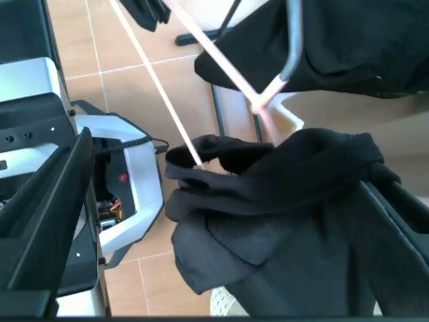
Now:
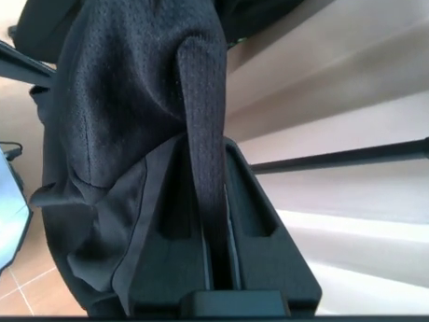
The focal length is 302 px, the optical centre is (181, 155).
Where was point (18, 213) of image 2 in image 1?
[154, 201]
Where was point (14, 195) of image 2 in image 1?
[154, 185]
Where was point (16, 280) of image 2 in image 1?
[137, 253]
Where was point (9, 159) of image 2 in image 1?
[157, 153]
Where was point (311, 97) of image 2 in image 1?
out of view
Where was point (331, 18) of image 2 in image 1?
out of view
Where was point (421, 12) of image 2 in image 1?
out of view
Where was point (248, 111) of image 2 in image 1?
[405, 161]
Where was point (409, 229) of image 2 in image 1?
out of view
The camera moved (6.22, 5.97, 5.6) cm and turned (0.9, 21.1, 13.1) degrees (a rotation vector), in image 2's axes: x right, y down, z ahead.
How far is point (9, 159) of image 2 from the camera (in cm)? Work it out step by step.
In image 1: (157, 153)
Lens distortion: small
With the camera's turn undone = (157, 153) rotated by (-0.9, -21.1, -13.1) degrees = (38, 178)
Shift in x = 38 − 9 = 29 px
Pixels from centre = 38 − 181 = -143 px
Depth = (focal length × move right − pixels from centre × move ahead) / shift = (302 × 6.22 − (-143) × 5.6) / 29 = (1878.44 − (-800.8)) / 29 = 2679.24 / 29 = 92.4 cm
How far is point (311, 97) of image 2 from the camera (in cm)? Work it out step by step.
In image 1: out of view, so can't triangulate
Depth ≈ 68.0 cm
